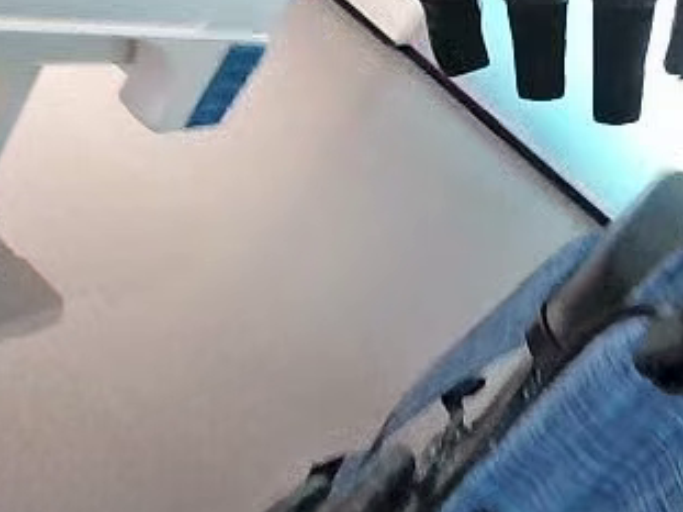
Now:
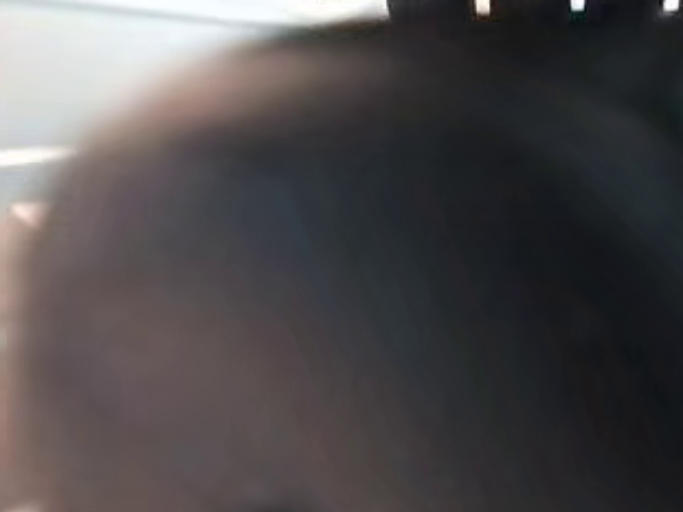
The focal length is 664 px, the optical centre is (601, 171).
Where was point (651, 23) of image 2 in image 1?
on the gripper
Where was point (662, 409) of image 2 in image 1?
out of view
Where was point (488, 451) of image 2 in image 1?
out of view
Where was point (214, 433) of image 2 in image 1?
out of view
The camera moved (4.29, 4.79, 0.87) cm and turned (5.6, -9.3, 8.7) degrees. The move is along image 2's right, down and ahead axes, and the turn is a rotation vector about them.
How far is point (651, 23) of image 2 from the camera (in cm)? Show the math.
Match in image 1: it moves with the camera, so can't triangulate
Estimated depth: about 6.5 cm
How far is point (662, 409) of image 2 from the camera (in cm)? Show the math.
Match in image 1: out of view, so can't triangulate
Estimated depth: about 4.3 cm
